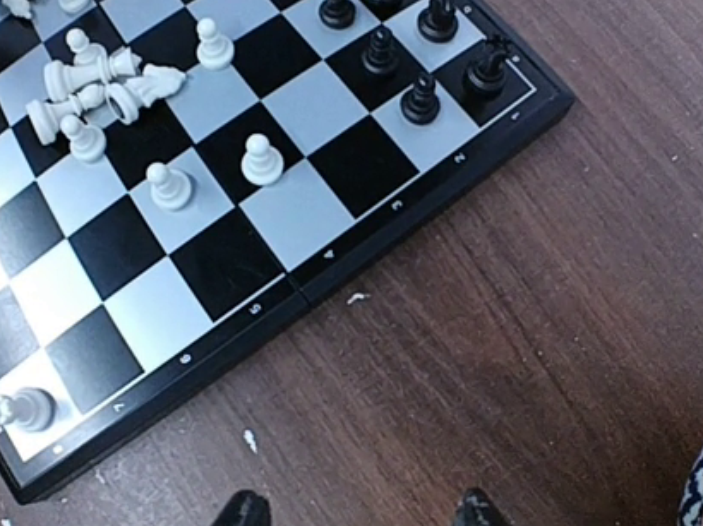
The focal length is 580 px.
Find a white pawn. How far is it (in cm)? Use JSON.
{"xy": [263, 165], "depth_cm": 21.4}
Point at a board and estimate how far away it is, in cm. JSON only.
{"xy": [72, 290], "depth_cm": 20.6}
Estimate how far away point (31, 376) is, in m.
0.20
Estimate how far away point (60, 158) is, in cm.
22.3
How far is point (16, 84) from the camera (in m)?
0.23
